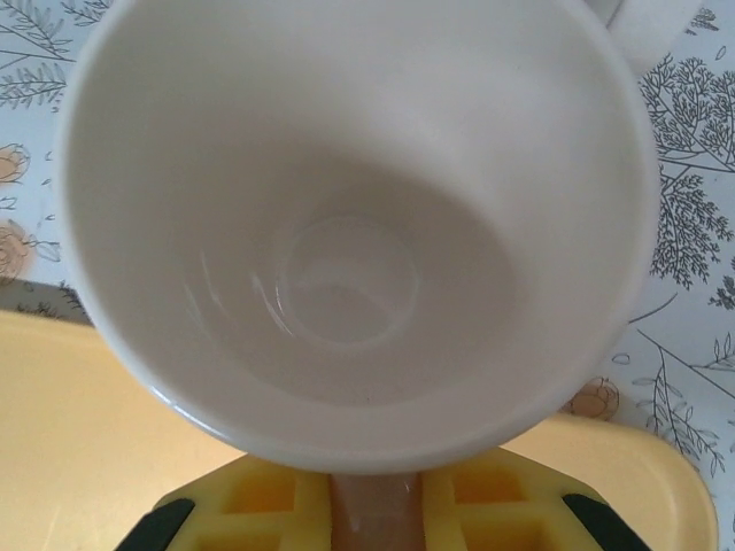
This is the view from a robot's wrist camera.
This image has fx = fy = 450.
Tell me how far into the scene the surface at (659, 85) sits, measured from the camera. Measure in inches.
8 in
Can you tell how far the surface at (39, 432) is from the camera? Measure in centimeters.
17 cm
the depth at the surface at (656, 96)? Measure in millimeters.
191 mm
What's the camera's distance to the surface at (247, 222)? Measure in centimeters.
11 cm
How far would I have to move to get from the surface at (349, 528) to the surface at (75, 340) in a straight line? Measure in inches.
6 in
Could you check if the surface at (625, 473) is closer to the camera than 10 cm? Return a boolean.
False
